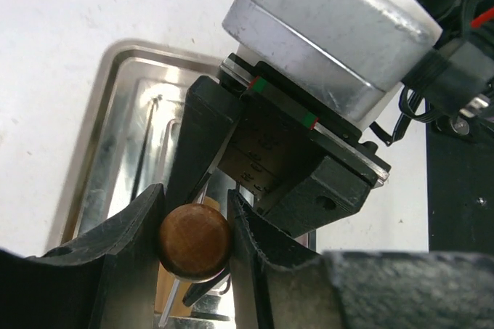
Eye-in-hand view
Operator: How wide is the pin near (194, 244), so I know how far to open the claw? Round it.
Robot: 1 inch
